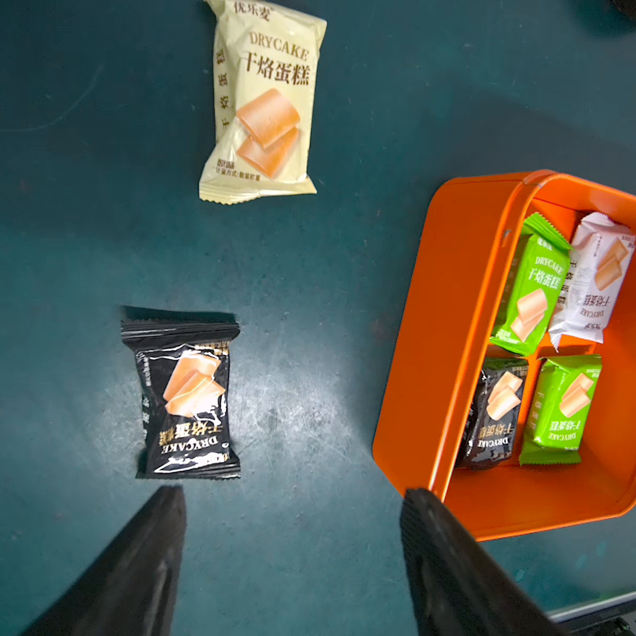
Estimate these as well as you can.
**After rotating the picture half a turn, is the green cookie packet seen at (535, 279) on the left or right of the pale yellow packet seen at (266, 45)?**
left

**Suppose the pale yellow packet seen at (266, 45) and the green cookie packet seen at (535, 279) were shifted, keeping their distances from the camera, so it looked straight through both. Which would be at the back, the green cookie packet seen at (535, 279) or the pale yellow packet seen at (266, 45)?**
the green cookie packet

**If this image were displayed normally, would the orange storage box seen at (510, 500) show up on the right or left half?**
right

